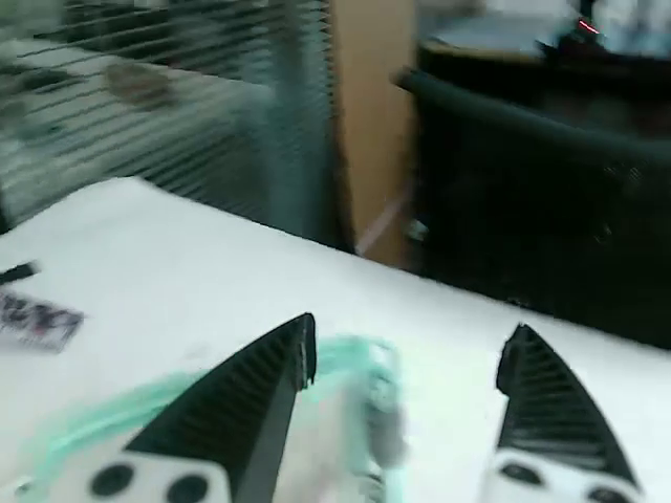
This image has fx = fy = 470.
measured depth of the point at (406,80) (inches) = 21.8
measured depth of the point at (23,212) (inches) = 27.5
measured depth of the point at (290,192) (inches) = 49.6
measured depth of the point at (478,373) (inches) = 17.5
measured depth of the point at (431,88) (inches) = 20.8
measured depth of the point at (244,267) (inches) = 22.7
